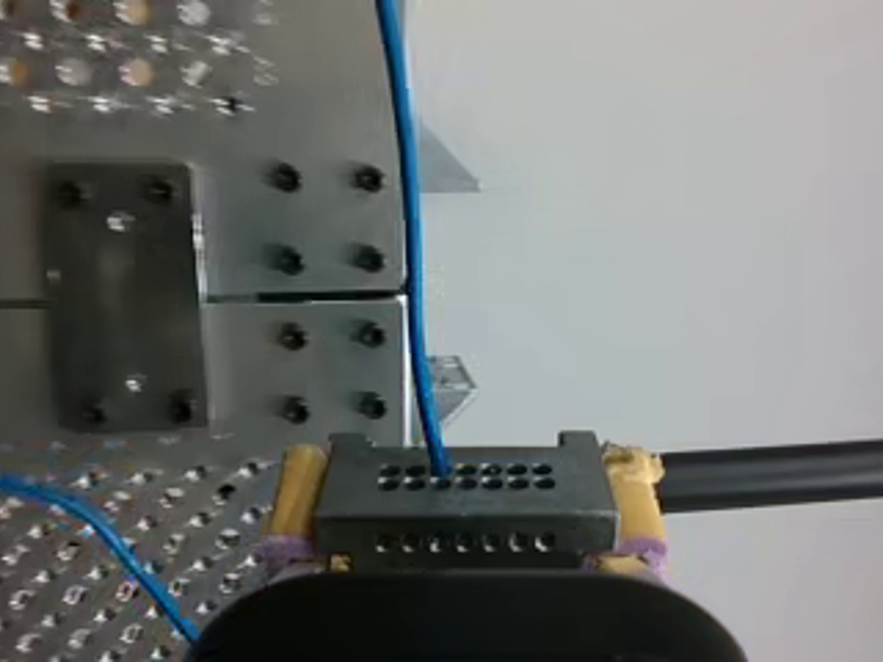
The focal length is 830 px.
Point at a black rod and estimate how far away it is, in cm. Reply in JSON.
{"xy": [834, 467], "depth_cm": 41.2}
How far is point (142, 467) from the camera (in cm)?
32.4
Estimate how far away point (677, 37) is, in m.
0.344
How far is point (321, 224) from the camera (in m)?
0.310
